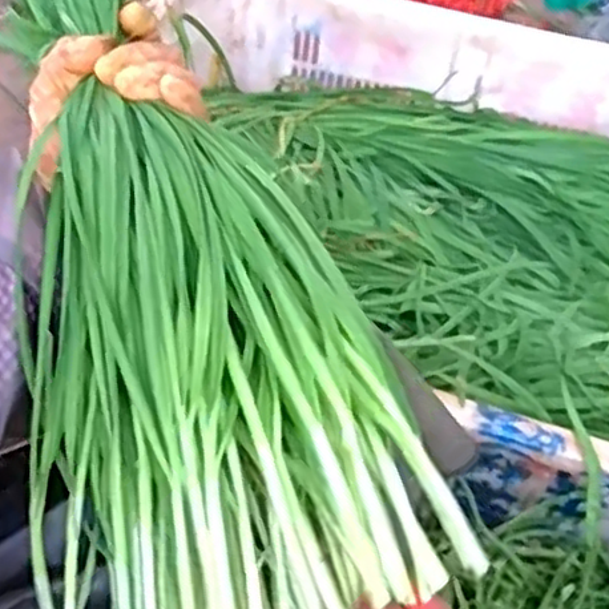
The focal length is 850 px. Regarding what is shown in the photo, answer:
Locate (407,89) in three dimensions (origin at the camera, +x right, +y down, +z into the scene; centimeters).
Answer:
(11.7, -24.5, 97.2)

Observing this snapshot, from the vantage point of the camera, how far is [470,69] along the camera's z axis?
3.063ft

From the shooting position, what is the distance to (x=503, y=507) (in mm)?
724

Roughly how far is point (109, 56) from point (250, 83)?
1.954ft

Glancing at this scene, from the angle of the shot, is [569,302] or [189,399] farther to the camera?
[569,302]

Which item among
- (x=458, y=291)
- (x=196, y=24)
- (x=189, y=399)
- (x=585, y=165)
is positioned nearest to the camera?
(x=189, y=399)

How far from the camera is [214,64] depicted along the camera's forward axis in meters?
1.01

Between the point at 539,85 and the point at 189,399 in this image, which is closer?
the point at 189,399

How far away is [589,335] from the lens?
702 mm

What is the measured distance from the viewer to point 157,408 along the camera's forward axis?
14.45 inches

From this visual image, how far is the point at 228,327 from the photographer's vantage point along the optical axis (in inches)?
14.45

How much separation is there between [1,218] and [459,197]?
50.1cm

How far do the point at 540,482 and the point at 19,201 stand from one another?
465mm

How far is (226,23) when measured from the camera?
95.3cm

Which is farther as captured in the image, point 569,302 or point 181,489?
point 569,302

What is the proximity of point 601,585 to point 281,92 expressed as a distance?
0.62m

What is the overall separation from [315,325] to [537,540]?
47.1 cm

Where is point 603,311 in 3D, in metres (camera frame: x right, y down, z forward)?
(0.249, 0.005, 0.736)

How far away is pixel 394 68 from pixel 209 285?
658 millimetres

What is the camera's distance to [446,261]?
0.76 meters

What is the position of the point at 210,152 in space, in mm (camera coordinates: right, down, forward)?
(-47, -77, 426)

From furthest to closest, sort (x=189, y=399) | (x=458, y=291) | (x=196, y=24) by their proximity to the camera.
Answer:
(x=196, y=24)
(x=458, y=291)
(x=189, y=399)

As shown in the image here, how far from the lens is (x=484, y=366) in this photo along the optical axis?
671 mm
